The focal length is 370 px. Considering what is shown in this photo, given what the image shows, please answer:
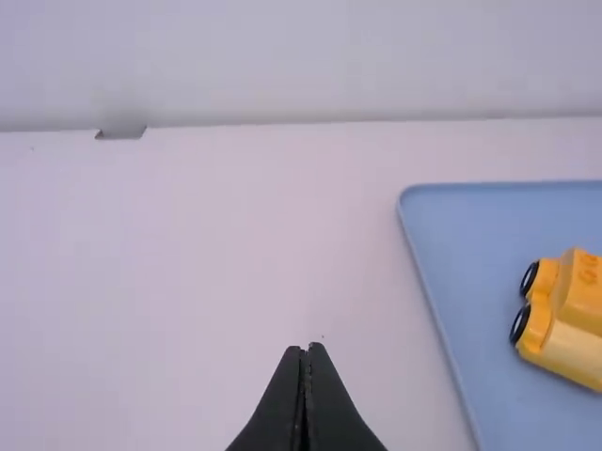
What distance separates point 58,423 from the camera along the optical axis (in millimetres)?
229

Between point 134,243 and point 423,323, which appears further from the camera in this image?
point 134,243

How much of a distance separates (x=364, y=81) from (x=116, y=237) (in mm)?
380

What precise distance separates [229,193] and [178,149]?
0.128m

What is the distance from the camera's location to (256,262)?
328 mm

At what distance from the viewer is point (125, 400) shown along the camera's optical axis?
23.8 centimetres

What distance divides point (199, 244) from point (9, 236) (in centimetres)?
19.1

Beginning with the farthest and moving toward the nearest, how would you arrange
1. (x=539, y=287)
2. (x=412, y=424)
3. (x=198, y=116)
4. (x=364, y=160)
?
(x=198, y=116) > (x=364, y=160) > (x=539, y=287) > (x=412, y=424)

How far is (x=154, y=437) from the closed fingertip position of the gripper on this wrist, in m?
0.181

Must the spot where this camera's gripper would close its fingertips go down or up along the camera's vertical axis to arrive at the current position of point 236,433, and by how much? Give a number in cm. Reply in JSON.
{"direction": "down", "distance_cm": 8.9}

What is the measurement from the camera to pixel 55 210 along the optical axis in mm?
388

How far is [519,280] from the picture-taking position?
12.02 inches

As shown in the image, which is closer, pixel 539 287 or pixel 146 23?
pixel 539 287

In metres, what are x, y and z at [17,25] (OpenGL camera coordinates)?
(-0.359, 0.257, -0.462)

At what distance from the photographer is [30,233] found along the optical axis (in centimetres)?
36.2

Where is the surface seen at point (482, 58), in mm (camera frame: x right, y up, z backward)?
(246, 234, -500)

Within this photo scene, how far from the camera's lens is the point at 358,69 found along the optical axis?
0.506 metres

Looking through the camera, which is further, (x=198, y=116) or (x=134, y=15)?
(x=198, y=116)

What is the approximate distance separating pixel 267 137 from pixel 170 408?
1.188 ft

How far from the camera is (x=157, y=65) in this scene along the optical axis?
19.53 inches

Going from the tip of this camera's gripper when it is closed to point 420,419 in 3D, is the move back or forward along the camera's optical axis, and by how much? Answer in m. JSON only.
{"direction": "forward", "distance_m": 0.133}

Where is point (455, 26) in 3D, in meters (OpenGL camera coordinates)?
(0.199, 0.263, -0.473)

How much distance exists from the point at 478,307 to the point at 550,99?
426 mm

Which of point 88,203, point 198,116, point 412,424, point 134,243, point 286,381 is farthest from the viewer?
point 198,116

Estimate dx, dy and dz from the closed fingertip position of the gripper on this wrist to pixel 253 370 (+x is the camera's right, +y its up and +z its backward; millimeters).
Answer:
(-34, -62, -158)

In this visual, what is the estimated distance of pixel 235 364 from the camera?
25.7cm

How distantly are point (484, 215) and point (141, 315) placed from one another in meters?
0.329
